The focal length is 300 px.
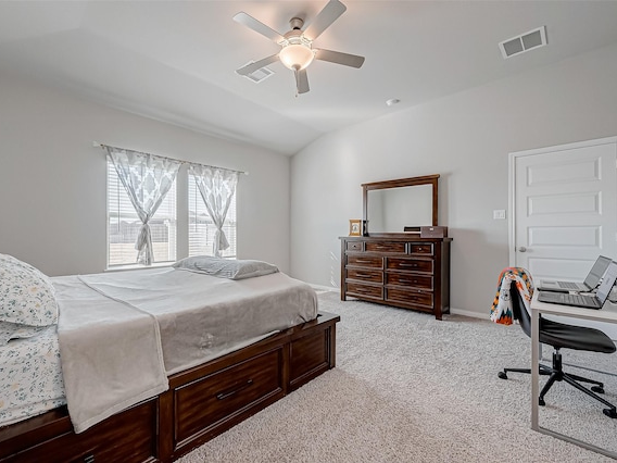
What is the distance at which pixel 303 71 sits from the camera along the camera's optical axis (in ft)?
8.61

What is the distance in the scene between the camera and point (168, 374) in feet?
4.63

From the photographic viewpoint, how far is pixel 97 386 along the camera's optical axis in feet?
3.80

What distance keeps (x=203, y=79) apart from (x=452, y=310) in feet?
14.4

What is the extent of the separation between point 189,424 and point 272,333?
667mm

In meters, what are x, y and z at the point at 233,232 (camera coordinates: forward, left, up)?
(5.10, 1.32, -0.01)

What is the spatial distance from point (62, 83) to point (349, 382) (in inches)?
163

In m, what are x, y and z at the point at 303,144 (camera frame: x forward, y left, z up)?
(5.72, 0.11, 1.69)

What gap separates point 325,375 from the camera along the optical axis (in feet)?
7.45

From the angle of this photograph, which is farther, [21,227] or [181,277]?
[21,227]

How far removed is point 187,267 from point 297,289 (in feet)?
4.00

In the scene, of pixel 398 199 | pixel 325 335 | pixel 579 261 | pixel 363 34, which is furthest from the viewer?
pixel 398 199

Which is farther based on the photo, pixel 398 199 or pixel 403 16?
pixel 398 199

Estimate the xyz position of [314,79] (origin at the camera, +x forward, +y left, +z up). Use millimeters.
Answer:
(3611, -66, 1849)

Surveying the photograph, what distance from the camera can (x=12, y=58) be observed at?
2.71 m

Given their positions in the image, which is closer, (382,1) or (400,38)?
(382,1)

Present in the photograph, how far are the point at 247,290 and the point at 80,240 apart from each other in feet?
8.85

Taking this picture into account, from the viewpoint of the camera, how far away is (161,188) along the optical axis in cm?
404

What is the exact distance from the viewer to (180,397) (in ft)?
4.72

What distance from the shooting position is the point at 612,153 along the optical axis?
3146 mm

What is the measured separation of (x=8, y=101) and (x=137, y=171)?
1.34 meters

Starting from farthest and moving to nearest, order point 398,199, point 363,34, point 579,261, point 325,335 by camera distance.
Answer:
point 398,199
point 579,261
point 363,34
point 325,335

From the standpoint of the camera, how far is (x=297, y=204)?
596 cm
